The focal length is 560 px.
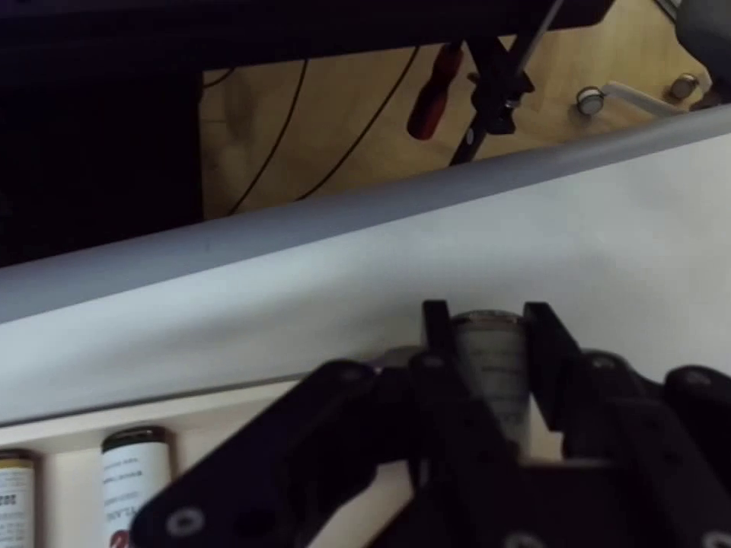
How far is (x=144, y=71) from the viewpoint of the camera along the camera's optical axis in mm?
284

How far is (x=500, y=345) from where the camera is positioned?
158mm

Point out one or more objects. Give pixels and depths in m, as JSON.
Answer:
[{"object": "small whitish bottle", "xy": [495, 366], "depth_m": 0.155}]

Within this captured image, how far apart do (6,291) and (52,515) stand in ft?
0.338

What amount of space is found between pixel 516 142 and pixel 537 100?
8.10 inches

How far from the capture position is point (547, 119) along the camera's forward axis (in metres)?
1.568

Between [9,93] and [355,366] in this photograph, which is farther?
[9,93]

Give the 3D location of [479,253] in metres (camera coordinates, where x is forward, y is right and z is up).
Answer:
(0.330, 0.068, 0.012)

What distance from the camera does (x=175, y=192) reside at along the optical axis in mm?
482

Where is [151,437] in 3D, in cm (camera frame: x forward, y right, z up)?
(22.2, -8.4, -6.4)

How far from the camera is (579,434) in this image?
0.124m

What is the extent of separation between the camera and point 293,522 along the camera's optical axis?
92mm

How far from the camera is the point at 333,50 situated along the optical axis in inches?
12.87

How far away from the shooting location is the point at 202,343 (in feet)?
0.878

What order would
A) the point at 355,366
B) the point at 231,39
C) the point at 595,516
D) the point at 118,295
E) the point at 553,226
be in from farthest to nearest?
the point at 553,226 > the point at 231,39 > the point at 118,295 > the point at 355,366 > the point at 595,516

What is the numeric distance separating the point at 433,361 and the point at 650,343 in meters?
0.252

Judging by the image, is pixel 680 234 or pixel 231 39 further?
pixel 680 234

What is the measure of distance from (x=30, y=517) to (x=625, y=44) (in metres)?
2.094
